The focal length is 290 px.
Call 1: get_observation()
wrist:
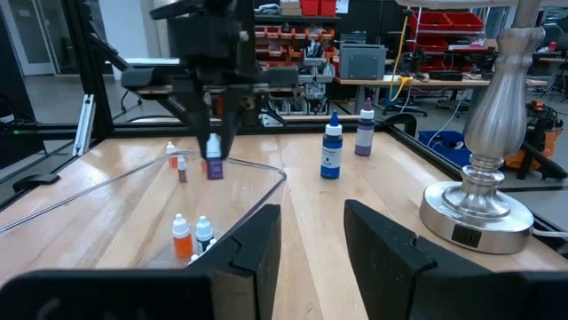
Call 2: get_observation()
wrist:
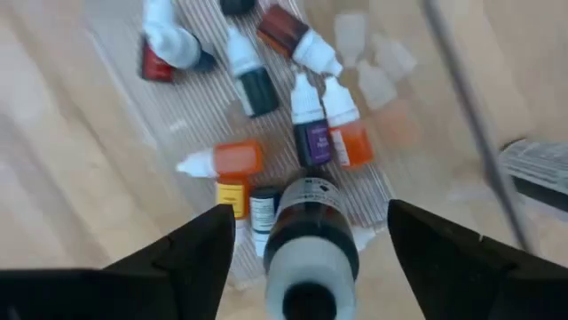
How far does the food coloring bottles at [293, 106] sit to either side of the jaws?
Left 0.007 metres.

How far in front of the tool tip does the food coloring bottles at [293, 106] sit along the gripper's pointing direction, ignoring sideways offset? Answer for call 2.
0.056 metres.

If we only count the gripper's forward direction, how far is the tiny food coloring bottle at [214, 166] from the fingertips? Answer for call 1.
0.177 metres.

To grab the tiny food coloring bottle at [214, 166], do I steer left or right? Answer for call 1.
Left.

